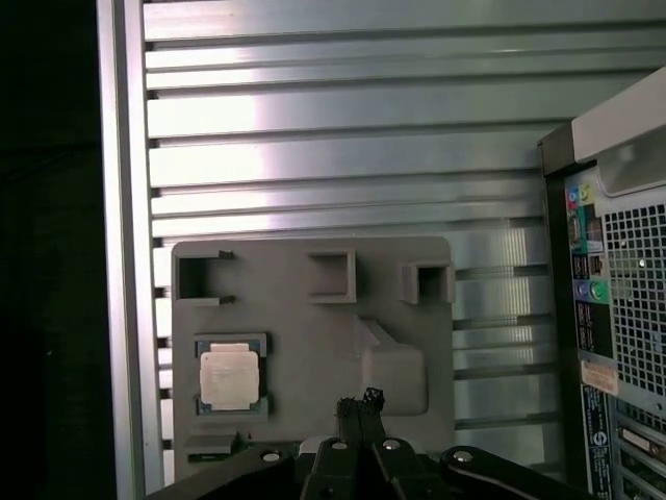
what depth is the surface at (47, 205) at
In inches, please.
=> 45.6 inches
How far would I have to move to get from the surface at (621, 434) to the fixture at (312, 324) in a straight line (inches)?
=> 9.4 inches
Of the two, the surface at (184, 111) and the surface at (93, 325), which is closest to the camera?
=> the surface at (184, 111)
what depth is the fixture at (312, 324) at
In inches, please.
=> 12.6 inches
Tell me the distance from the viewpoint to the surface at (655, 149). In inches, please.
=> 9.2 inches
Based on this photo, what's the distance between the surface at (274, 271) and the surface at (655, 149) (inches)?
=> 10.1 inches
How far from the camera would you say the surface at (621, 434) is (inches)?
=> 11.6 inches
Is the distance from the camera to the surface at (274, 271) smaller than the distance from the camera to the surface at (481, 457)? True or false?
=> false
